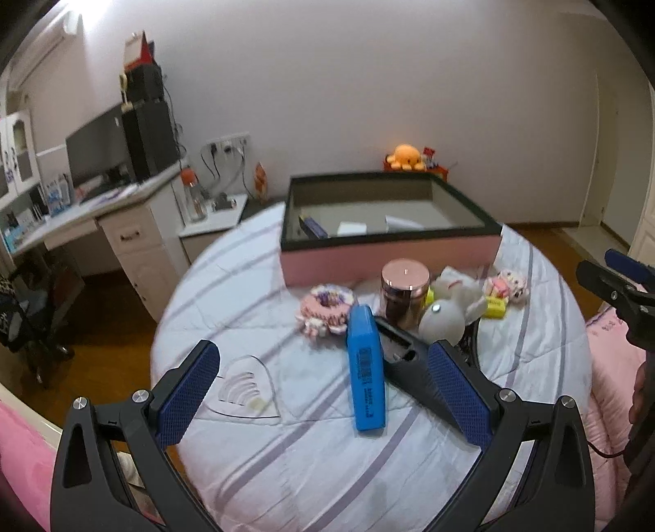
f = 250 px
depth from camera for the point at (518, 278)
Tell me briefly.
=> Depth: 0.226 m.
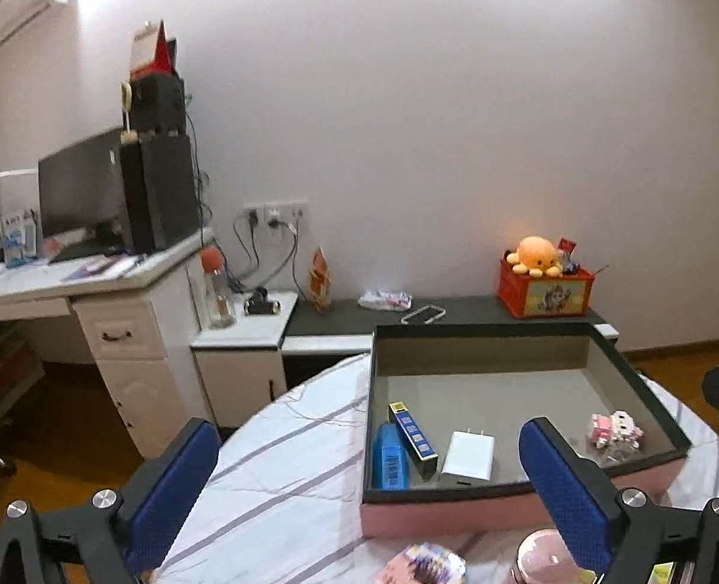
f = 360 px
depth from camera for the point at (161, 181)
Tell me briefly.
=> Depth: 0.973 m.
